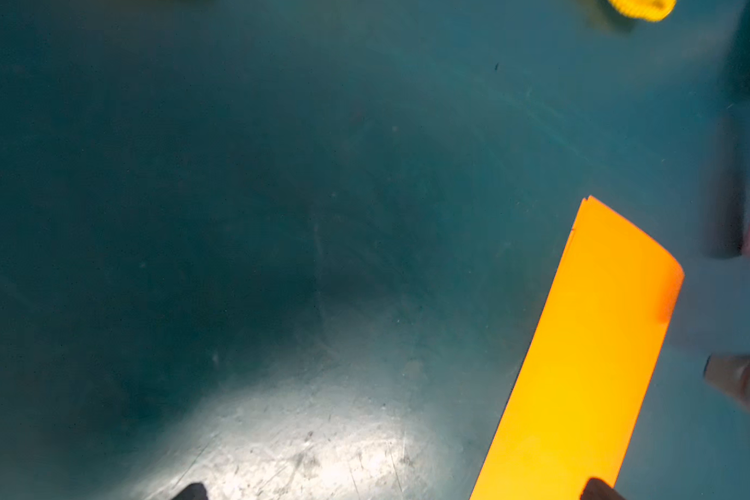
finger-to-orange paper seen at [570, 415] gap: 15.1 cm.
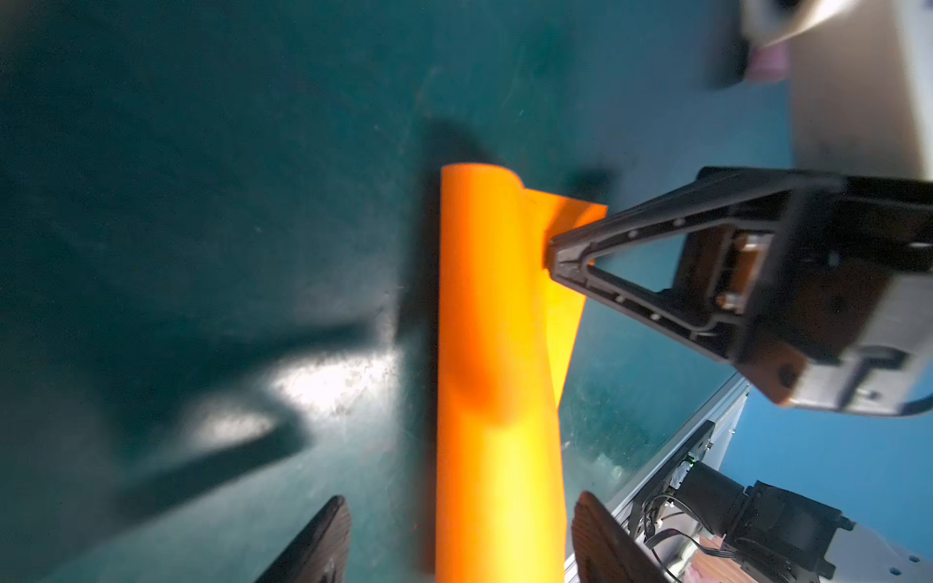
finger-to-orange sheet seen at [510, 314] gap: 5.4 cm.
